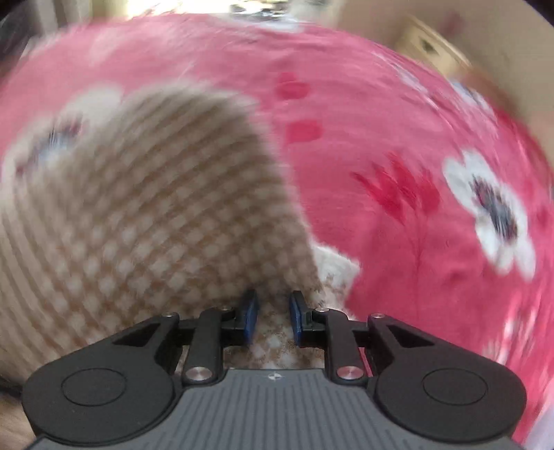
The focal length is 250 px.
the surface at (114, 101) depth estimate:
0.250 m
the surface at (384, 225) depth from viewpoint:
0.234 m
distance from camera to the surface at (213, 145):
0.127 m
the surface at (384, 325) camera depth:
0.080 m
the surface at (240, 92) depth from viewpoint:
0.292 m
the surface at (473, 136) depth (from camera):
0.384 m
